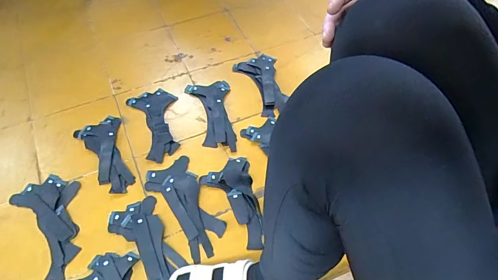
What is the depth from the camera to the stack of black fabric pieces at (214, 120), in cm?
80.8
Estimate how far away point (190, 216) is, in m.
0.686
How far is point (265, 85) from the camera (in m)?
0.861
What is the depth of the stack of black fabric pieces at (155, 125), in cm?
79.5
